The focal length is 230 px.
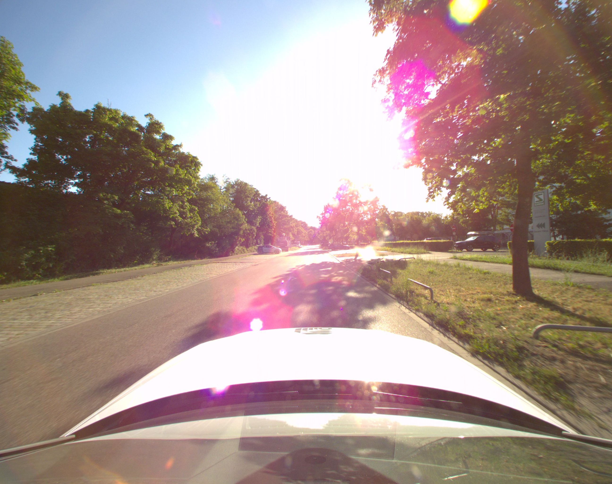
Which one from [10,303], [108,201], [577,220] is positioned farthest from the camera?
[577,220]

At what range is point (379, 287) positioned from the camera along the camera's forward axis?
7671 millimetres

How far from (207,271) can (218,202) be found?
1714 centimetres

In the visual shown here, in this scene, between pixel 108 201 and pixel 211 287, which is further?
pixel 108 201

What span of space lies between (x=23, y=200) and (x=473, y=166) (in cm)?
2032

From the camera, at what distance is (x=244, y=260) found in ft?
79.8

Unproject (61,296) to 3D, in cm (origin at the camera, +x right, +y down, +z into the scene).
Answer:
(-855, 189, 787)

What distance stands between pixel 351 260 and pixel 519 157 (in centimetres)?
1568

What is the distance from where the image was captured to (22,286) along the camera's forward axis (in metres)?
9.81

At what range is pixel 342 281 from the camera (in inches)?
356

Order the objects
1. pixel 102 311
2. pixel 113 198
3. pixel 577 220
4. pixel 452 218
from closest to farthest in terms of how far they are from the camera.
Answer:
pixel 102 311, pixel 113 198, pixel 577 220, pixel 452 218

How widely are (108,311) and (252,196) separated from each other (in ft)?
178

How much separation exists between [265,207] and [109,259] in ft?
145

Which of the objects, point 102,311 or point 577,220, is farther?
point 577,220

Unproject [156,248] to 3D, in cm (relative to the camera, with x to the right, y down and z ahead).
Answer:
(-1326, 68, 1969)

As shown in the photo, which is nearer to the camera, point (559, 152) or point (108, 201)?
point (559, 152)

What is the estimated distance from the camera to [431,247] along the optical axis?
89.0ft

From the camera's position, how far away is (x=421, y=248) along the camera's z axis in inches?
959

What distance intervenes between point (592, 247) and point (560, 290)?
9.29 meters

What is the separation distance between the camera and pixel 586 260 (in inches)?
373

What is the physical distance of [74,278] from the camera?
12.0 m

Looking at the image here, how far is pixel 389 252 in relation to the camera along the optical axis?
28008mm

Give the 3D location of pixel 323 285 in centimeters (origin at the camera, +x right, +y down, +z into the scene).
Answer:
(47, 160, 839)
